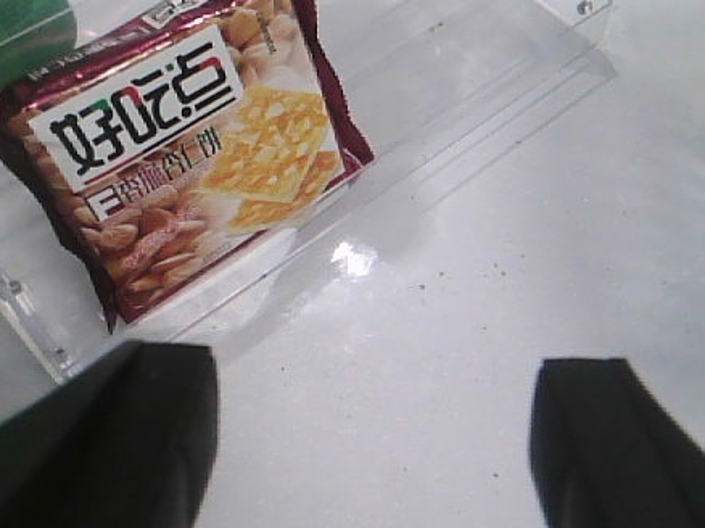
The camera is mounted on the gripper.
Operator: Give me the width of the red snack pack, please.
Robot: 13.7 cm
